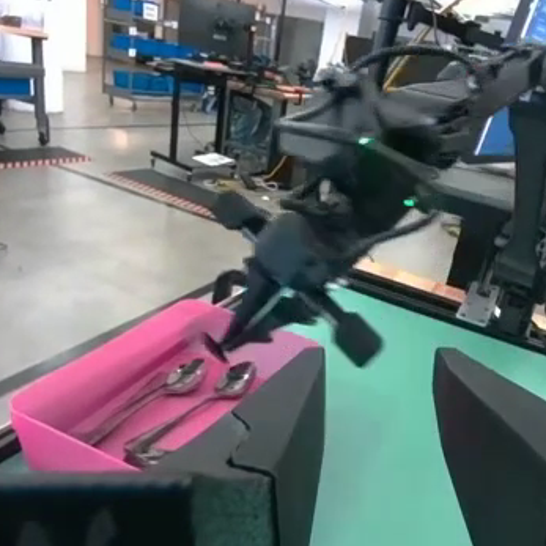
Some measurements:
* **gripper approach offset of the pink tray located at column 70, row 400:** 0.302 metres
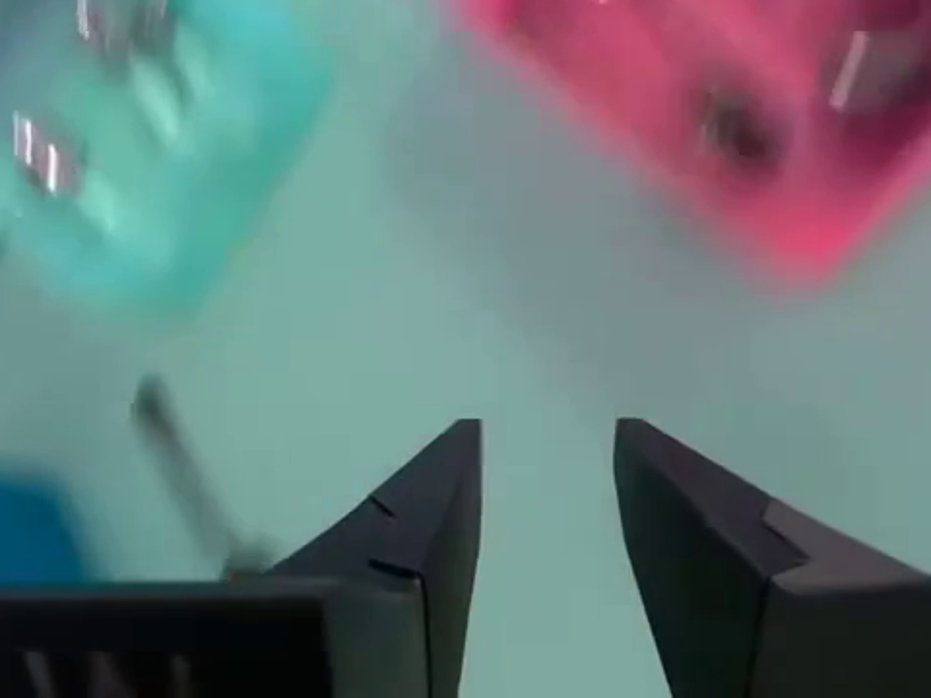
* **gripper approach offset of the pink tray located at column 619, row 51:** 0.227 metres
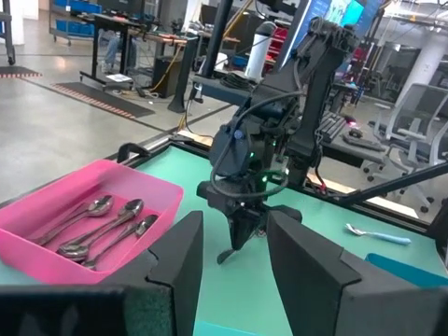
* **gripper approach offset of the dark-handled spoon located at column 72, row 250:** 0.286 metres
